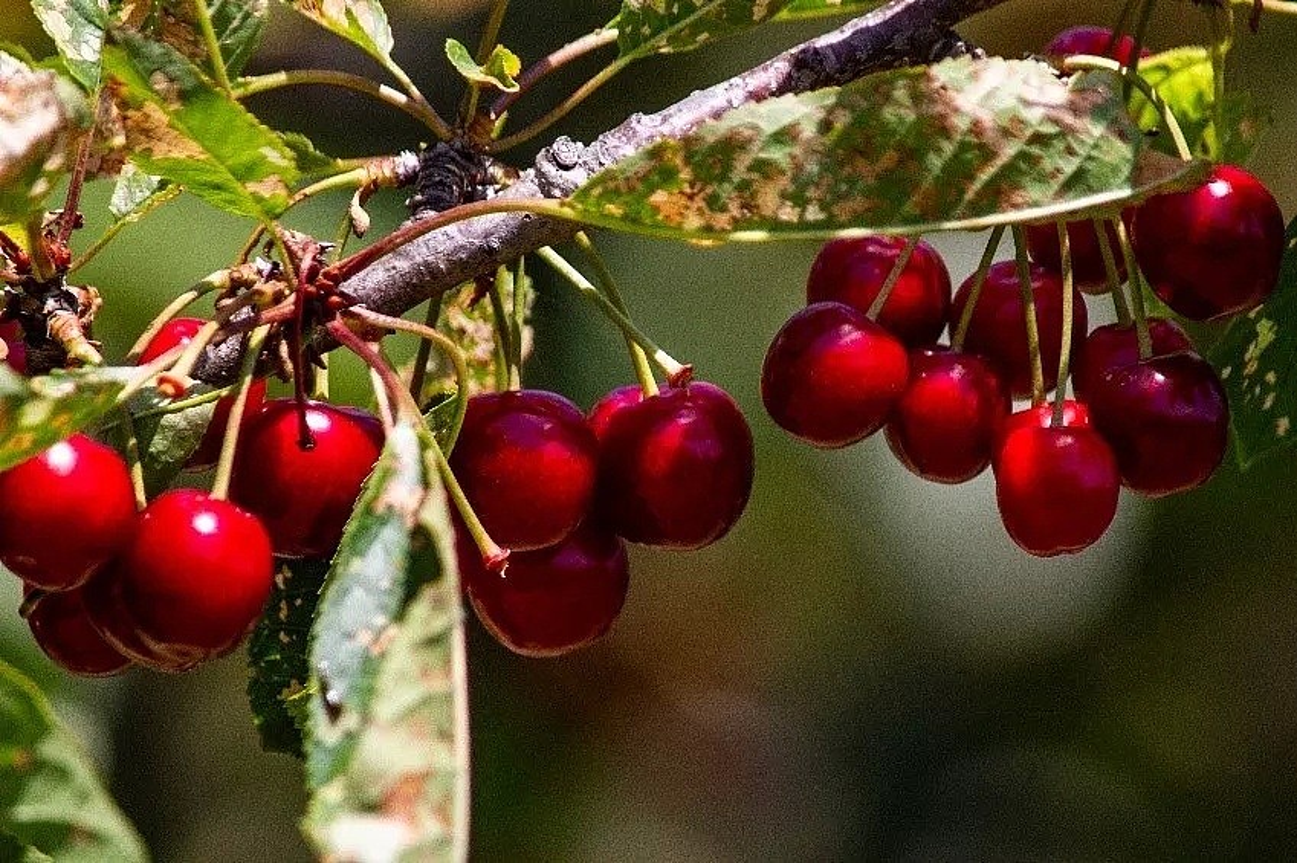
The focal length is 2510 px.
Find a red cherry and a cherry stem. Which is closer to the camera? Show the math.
Red cherry: pixel (194, 575), depth ≈ 26.6 cm
Cherry stem: pixel (1067, 324), depth ≈ 31.3 cm
Comparison: 26.6 < 31.3
Closer: red cherry
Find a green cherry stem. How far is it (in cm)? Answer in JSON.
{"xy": [1030, 316], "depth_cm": 31.7}
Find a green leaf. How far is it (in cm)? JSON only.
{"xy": [892, 159], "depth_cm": 25.4}
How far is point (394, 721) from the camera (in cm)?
22.7
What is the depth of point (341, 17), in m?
0.32
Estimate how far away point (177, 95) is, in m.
0.26
